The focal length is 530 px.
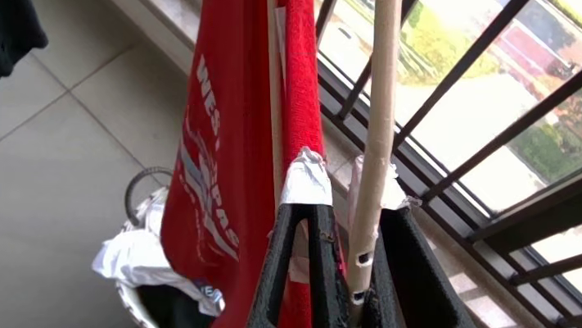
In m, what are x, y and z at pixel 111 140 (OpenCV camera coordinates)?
(-0.421, -0.052, 1.240)

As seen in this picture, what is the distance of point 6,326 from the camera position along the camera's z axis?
111.3cm

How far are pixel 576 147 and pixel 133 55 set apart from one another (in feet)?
3.23

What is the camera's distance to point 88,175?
1.21 m

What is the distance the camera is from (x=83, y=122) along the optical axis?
124.6 cm

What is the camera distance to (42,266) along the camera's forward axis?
115.0 cm

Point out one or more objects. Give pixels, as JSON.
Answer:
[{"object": "garment", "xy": [235, 140]}, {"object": "laundry basket", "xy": [132, 304]}, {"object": "hanger", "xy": [378, 98]}]

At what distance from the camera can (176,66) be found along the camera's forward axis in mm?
1270

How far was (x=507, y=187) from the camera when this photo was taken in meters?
0.90

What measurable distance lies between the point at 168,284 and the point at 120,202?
1.180ft

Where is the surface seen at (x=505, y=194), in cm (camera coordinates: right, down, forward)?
(36.9, 5.4, 92.1)

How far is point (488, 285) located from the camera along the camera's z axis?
99.0 cm

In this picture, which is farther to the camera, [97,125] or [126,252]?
[97,125]

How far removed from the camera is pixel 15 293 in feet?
3.71

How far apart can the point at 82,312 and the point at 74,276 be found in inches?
3.10

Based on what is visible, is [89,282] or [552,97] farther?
[89,282]

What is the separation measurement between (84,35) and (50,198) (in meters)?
0.40
